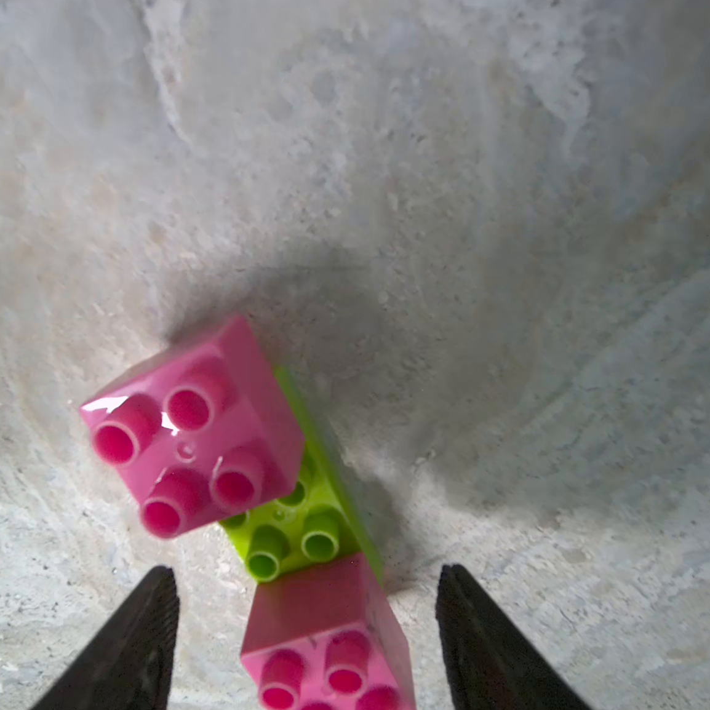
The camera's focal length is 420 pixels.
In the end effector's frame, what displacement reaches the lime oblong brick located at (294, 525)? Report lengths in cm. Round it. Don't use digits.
Left zero centimetres, up one centimetre, forward one centimetre
